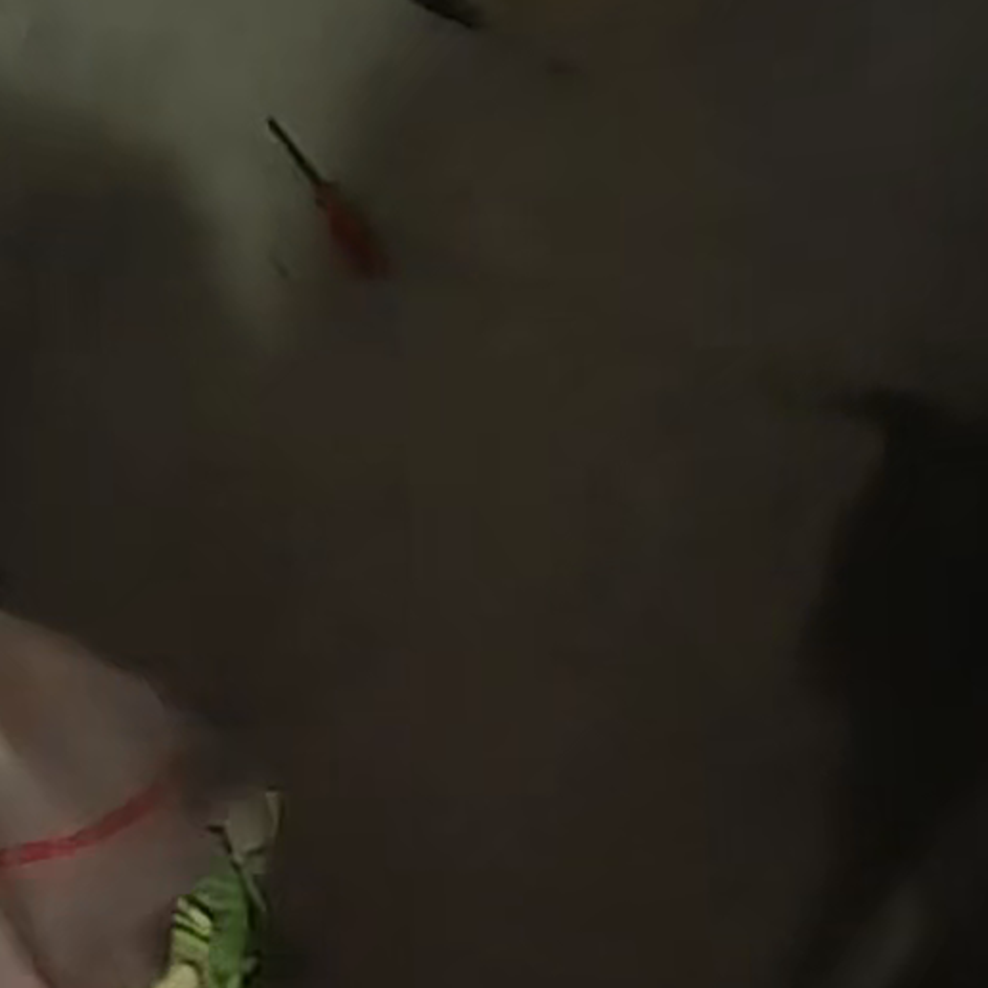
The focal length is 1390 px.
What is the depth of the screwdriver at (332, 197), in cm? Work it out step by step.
Opposite edges: (278, 119), (365, 278)
Actual size across the line of sight: about 17.6 cm
Size in pixels = sqrt((365 - 278)^2 + (278 - 119)^2) = 181 px
Distance from the camera = focal length * actual size / size in pixels = 1390 * 17.6 / 181 = 135.2 cm
